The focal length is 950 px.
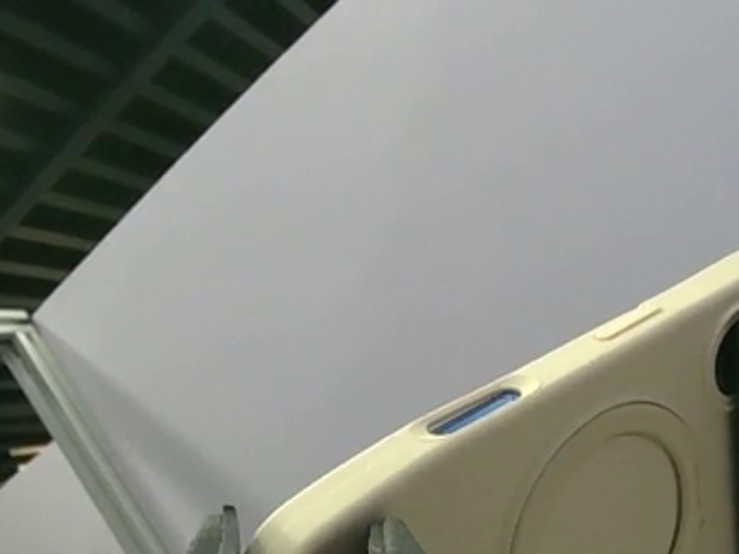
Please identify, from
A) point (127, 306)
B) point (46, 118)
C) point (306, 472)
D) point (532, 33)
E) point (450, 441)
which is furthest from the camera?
point (46, 118)

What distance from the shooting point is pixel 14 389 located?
3612 mm

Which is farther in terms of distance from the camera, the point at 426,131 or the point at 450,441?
the point at 426,131

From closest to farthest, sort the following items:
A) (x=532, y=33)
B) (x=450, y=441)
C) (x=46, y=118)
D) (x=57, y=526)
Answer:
1. (x=450, y=441)
2. (x=532, y=33)
3. (x=57, y=526)
4. (x=46, y=118)

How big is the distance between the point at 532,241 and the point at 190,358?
0.34 metres

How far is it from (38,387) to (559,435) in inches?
33.19

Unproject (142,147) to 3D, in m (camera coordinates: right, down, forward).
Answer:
(-0.712, -0.404, 2.945)

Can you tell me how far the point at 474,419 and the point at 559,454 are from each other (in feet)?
0.06

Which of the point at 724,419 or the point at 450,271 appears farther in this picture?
the point at 450,271

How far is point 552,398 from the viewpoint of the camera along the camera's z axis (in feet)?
0.50

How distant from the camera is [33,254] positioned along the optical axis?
2.99 m

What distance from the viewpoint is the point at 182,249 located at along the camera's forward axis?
890 millimetres

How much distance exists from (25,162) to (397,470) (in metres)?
2.77

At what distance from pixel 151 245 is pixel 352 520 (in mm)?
806

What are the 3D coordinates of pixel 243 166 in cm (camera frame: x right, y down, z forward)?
(-11.7, -10.0, 86.9)

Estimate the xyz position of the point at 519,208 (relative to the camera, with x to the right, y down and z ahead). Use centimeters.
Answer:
(11.9, -5.4, 76.7)

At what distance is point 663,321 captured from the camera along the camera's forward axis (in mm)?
172

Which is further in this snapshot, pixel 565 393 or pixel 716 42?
pixel 716 42

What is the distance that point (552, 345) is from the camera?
0.75m

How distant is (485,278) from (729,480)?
58.6 cm

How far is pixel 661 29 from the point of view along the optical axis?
733 mm

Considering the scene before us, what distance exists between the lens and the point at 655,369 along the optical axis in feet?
0.56

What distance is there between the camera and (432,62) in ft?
2.64
